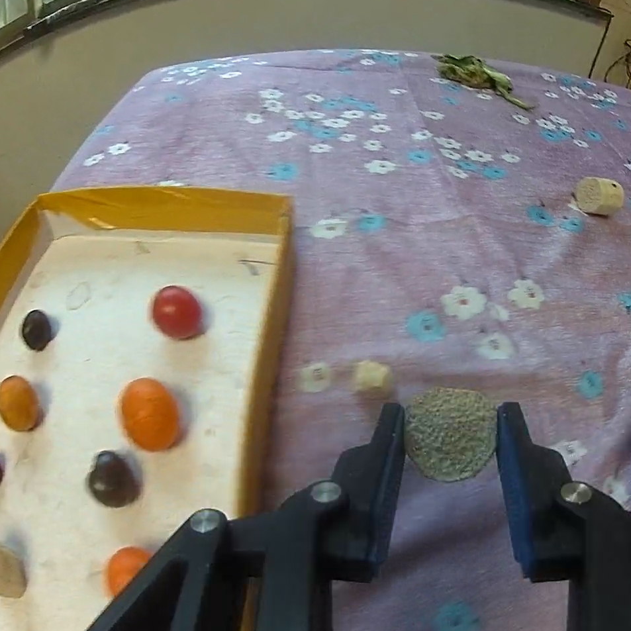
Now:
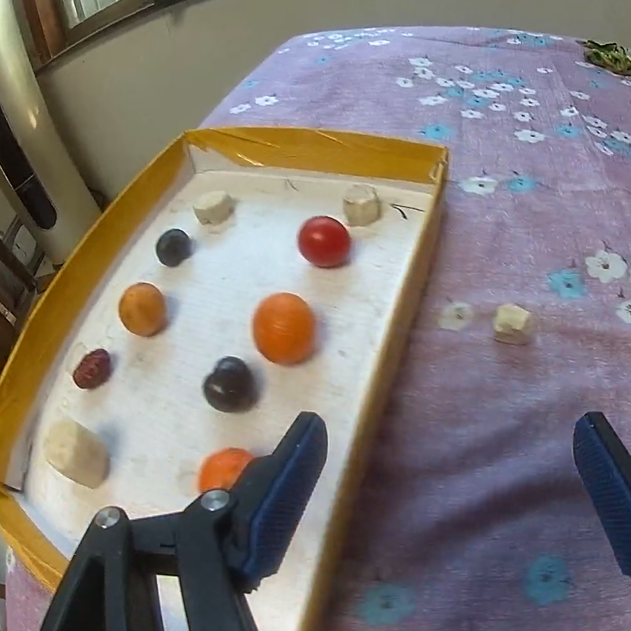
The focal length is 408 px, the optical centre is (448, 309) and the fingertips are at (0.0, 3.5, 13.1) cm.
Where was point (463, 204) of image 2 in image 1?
[313, 252]
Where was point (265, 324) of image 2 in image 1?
[130, 412]
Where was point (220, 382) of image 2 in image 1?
[101, 479]
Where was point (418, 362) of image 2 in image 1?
[284, 431]
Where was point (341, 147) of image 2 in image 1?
[186, 204]
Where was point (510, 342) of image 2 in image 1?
[372, 398]
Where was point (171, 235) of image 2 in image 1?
[32, 318]
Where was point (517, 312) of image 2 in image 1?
[375, 369]
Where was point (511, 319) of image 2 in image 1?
[369, 377]
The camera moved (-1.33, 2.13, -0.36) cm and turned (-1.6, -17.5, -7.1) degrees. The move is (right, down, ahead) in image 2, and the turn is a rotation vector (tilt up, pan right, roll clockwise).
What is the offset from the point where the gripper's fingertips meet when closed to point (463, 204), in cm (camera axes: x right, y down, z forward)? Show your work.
Same point in image 1: (313, 252)
Lens distortion: small
Without the rotation = (313, 252) rotated by (1.6, 17.5, 7.1) degrees = (450, 235)
Shift in y = 235 - 204 = 31 px
Pixels from centre = 235 - 309 = -74 px
Depth = (focal length * move down - pixels from centre * move ahead) / shift = (408 * 2.13 - (-74) * (-0.36)) / 31 = (869.04 - 26.64) / 31 = 842.4 / 31 = 27.2 cm
Right of the camera = (x - centre x) * depth / focal length = (463 - 448) * 27.2 / 408 = 1.0 cm
Down from the camera = (y - centre y) * depth / focal length = (204 - 309) * 27.2 / 408 = -7.0 cm
Offset = (right, down, depth) - fingertips = (1.0, -7.0, 27.2) - (0.0, 3.5, 13.1) = (1.0, -10.5, 14.1) cm
Between the fingers? no
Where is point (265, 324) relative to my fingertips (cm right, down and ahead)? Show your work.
Same point in image 1: (130, 412)
Lens distortion: too large to triangulate
Estimated depth ≈ 18.1 cm
Right of the camera ≈ -8.7 cm
Down from the camera ≈ 0.7 cm
Offset = (right, down, depth) - fingertips = (-8.7, 0.7, 18.1) - (0.0, 3.5, 13.1) = (-8.7, -2.8, 5.0) cm
Between the fingers? no
